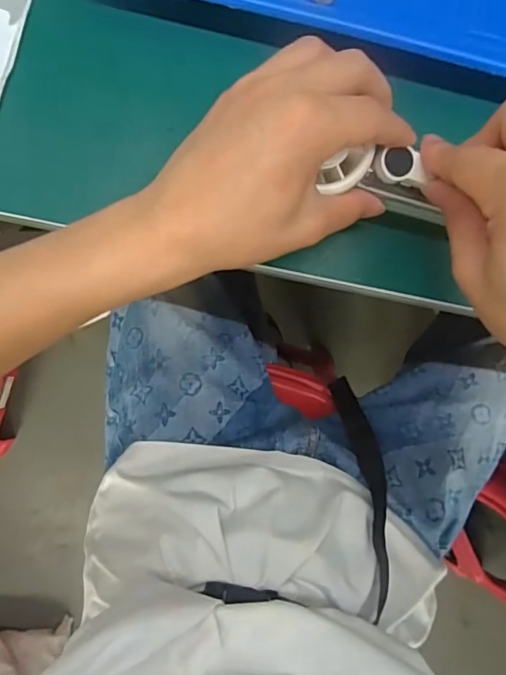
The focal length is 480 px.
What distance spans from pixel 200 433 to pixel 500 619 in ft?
2.93

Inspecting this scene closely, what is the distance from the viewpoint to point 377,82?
223 mm

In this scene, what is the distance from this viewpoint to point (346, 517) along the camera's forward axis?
1.431 feet

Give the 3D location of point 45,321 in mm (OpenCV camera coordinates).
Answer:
(-88, -7, 203)

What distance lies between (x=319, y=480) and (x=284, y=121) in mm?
368

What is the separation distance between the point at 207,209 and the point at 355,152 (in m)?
0.09

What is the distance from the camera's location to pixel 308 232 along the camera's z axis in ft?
0.74

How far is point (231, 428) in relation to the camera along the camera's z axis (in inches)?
18.87

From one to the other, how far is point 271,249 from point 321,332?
827 mm

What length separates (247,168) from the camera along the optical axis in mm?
197

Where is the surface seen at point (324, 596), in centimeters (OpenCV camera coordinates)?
(5.8, 21.1, 40.0)

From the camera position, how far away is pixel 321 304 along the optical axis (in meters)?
1.02

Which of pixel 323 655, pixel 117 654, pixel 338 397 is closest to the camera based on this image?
pixel 117 654

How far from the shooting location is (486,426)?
502 mm

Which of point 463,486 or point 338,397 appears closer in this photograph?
point 463,486

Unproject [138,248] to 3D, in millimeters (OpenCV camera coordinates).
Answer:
(-49, -38, 206)

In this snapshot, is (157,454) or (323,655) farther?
(157,454)

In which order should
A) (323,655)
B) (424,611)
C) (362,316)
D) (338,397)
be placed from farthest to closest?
(362,316)
(338,397)
(424,611)
(323,655)

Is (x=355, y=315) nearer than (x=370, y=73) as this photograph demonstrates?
No

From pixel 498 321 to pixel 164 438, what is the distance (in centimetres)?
33.1

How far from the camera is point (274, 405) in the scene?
0.51 metres

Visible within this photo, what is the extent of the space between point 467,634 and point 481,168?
1.15 m

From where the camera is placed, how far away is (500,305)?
203 millimetres
